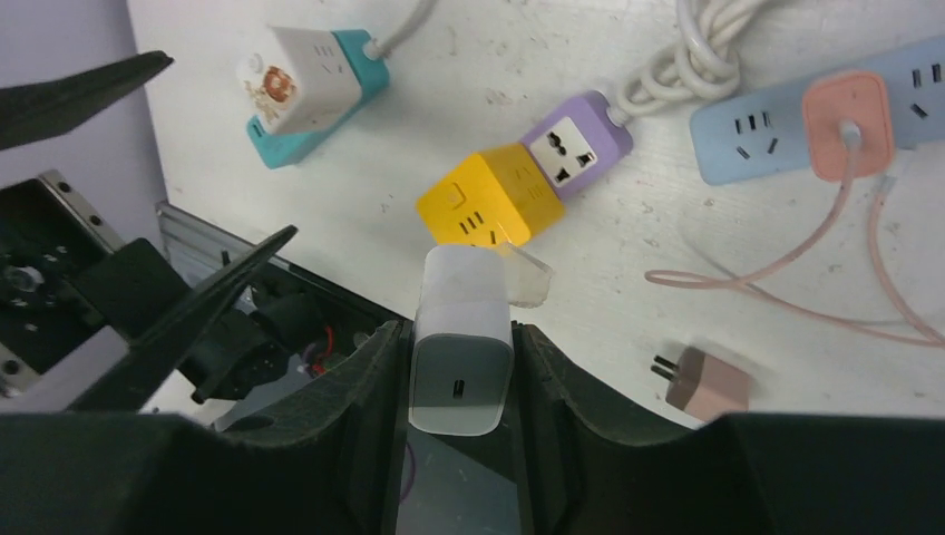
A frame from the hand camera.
Prompt: Is the purple power strip at (575, 145)'s width under 11cm?
(A) No
(B) Yes
Response: (B)

Prompt: How far does the yellow cube socket at (490, 205) lie from the point of view of this shot?
(A) 14.4cm
(B) 52.8cm
(C) 7.5cm
(D) 27.6cm
Response: (D)

Prompt: The white charger block at (296, 77) is how far from the camera?
(A) 14.7cm
(B) 31.6cm
Response: (B)

Prompt: At what distance from the camera does the purple power strip at (575, 145) appear?
(A) 47.1cm
(B) 29.8cm
(C) 74.4cm
(D) 18.9cm
Response: (B)

Prompt: In the actual world, the white charger block at (296, 77) is how far from the purple power strip at (575, 145)?
(A) 39.4cm
(B) 18.6cm
Response: (B)

